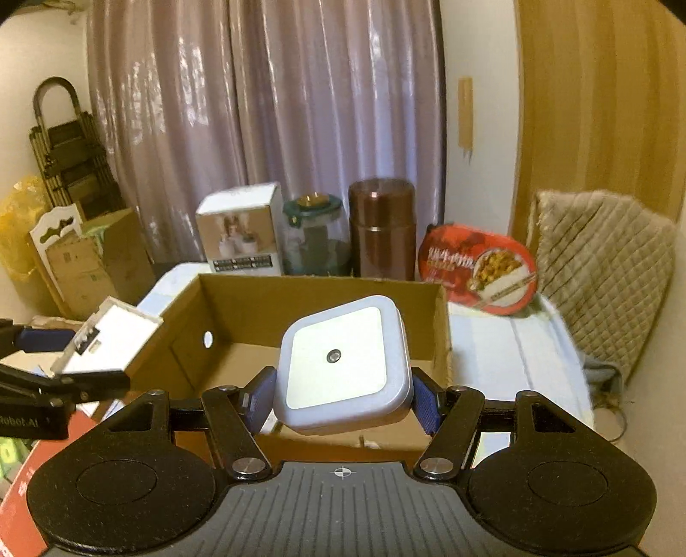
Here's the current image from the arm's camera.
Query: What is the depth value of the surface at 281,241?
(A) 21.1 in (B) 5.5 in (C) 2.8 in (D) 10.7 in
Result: A
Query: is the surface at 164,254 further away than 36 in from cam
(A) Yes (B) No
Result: A
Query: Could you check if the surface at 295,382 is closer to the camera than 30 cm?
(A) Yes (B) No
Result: A
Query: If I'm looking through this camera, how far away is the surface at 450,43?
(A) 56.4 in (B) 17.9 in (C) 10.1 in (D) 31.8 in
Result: D
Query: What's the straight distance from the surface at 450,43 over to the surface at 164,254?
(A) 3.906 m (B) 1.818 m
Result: B
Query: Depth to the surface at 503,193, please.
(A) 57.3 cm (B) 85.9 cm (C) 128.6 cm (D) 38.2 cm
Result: A
